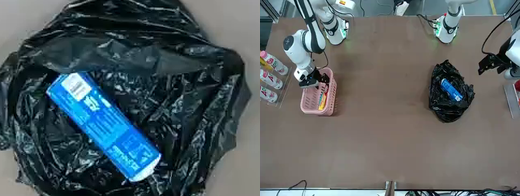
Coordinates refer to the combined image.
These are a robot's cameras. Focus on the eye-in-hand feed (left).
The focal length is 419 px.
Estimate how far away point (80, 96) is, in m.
0.564
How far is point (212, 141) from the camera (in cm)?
60.6
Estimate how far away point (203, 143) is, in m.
0.613
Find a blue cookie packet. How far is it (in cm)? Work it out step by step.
Pixel: (105, 127)
Endpoints: (58, 76), (151, 173)
Size in pixels = sqrt((151 - 58)^2 + (173 - 76)^2) = 134 px
Real size ≈ 18.9 cm
Depth = focal length * real size / size in pixels = 419 * 18.9 / 134 = 59.1 cm
